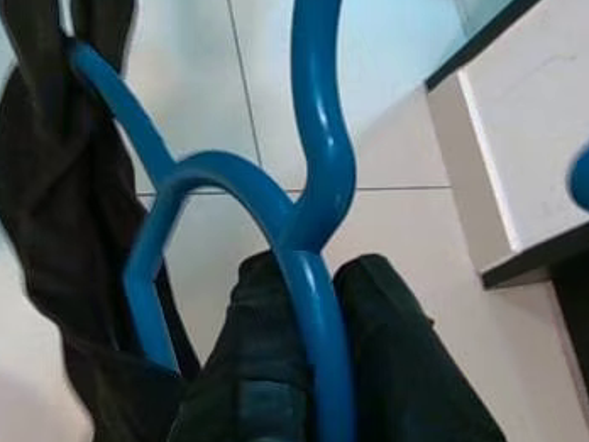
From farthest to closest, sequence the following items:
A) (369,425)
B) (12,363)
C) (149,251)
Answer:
(12,363) > (149,251) > (369,425)

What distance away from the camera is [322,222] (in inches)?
3.29

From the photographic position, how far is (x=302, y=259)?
0.271 ft

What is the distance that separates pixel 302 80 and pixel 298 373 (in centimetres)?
3.7

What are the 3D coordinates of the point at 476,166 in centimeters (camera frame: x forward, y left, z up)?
(102.5, -26.8, 8.2)

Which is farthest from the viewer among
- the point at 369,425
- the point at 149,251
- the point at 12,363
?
the point at 12,363

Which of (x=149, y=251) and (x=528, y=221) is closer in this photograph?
(x=149, y=251)

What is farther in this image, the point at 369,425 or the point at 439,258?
the point at 439,258

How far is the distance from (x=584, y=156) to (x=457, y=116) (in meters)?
0.994

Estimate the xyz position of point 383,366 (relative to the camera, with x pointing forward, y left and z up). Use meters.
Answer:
(0.071, -0.009, -0.015)

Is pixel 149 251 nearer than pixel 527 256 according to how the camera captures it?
Yes

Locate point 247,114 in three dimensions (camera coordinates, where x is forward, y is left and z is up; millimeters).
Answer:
(956, 66, 152)

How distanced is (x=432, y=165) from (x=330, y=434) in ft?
3.247

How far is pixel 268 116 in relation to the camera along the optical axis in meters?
0.967

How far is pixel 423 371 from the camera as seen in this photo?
0.067 meters

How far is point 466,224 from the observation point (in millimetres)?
1026

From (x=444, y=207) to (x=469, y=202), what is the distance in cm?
4.0

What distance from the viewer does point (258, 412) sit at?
0.066 m

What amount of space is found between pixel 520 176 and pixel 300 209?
940mm

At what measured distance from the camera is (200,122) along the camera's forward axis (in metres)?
0.921

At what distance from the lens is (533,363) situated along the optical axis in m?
0.980

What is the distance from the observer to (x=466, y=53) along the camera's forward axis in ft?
3.310
